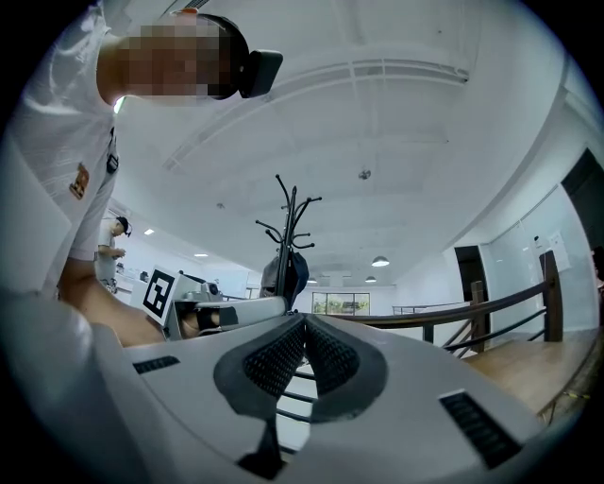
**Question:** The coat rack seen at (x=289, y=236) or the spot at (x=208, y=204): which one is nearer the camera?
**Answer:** Looks like the coat rack seen at (x=289, y=236).

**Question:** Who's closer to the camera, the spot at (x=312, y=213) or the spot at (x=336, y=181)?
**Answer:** Should be the spot at (x=336, y=181).

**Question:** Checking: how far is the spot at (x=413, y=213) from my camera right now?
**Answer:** It's 381 centimeters away.

